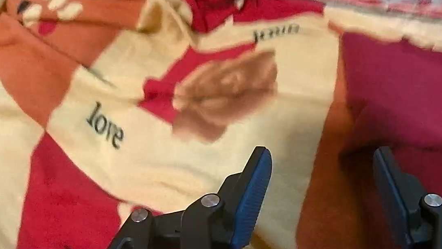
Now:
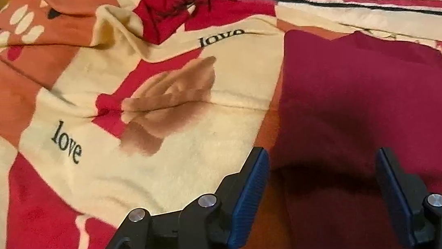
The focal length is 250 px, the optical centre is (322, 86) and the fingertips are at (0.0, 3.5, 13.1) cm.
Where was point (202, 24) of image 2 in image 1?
[251, 18]
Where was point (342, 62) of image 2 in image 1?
[392, 65]
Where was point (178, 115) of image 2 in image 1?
[241, 104]
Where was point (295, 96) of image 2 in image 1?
[354, 94]
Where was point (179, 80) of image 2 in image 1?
[238, 70]
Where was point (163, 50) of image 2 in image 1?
[212, 40]
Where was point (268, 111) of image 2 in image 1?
[331, 106]
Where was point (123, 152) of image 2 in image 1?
[177, 138]
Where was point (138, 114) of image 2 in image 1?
[191, 101]
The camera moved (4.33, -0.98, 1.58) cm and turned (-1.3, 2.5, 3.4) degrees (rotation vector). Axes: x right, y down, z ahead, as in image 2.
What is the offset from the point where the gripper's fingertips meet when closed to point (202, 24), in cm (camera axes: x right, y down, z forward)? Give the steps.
Match in image 1: (251, 18)
Lens distortion: too large to triangulate
Depth ≈ 29.0 cm
Right of the camera ≈ -15.6 cm
Down from the camera ≈ -8.1 cm
Offset = (right, down, depth) - fingertips = (-15.6, -8.1, 29.0) - (0.0, 3.5, 13.1) = (-15.6, -11.6, 15.9) cm
Between the fingers? no
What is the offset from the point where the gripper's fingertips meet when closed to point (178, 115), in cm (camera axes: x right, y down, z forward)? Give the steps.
Match in image 1: (241, 104)
Lens distortion: too large to triangulate
Depth ≈ 17.7 cm
Right of the camera ≈ -11.7 cm
Down from the camera ≈ 2.3 cm
Offset = (right, down, depth) - fingertips = (-11.7, 2.3, 17.7) - (0.0, 3.5, 13.1) = (-11.7, -1.2, 4.6) cm
Between the fingers? no
